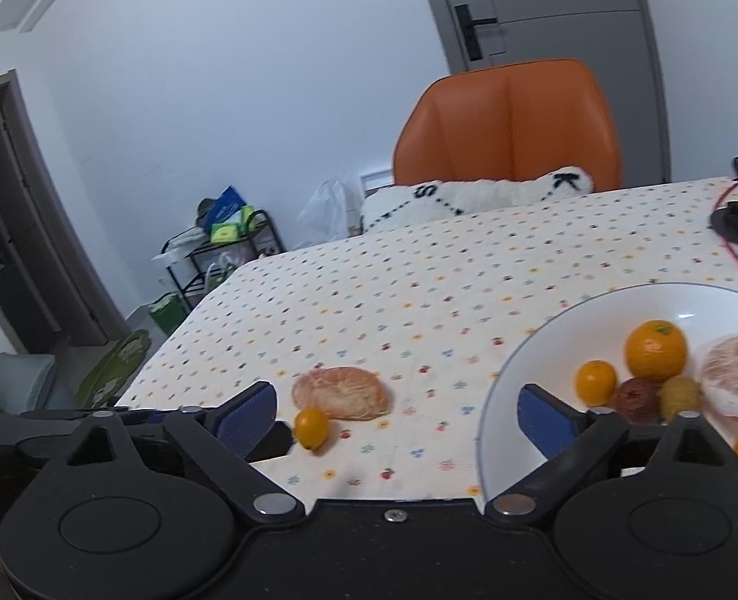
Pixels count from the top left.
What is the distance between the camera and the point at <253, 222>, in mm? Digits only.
1862
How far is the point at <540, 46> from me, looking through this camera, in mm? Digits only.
1255
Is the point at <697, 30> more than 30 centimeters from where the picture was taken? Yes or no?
Yes
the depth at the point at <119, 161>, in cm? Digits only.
197.1
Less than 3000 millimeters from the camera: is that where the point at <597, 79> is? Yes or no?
Yes
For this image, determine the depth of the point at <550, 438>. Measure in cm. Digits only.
10.0
